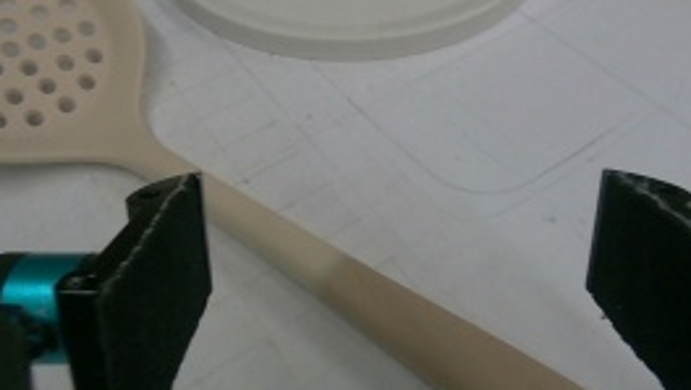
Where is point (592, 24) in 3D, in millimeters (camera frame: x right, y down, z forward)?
(115, -79, 263)

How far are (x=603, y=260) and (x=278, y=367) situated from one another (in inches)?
3.96

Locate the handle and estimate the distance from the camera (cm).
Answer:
(414, 325), 16.2 cm

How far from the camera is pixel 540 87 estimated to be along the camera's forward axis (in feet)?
0.784

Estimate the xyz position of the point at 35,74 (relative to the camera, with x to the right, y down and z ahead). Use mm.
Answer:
(-125, -49, 226)

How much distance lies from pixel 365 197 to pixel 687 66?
0.156 meters

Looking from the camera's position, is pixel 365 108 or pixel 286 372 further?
pixel 365 108

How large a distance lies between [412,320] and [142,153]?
12.4cm

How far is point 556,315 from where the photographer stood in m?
0.178

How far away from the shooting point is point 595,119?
22.8 centimetres

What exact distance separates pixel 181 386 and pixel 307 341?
0.039m

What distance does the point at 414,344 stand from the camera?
16.1 cm

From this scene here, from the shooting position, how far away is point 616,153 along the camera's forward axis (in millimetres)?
217

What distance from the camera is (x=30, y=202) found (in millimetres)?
210

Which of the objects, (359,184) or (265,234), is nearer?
(265,234)

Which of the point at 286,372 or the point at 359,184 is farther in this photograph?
the point at 359,184

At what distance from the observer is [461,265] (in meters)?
0.190

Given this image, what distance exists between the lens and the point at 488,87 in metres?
0.240
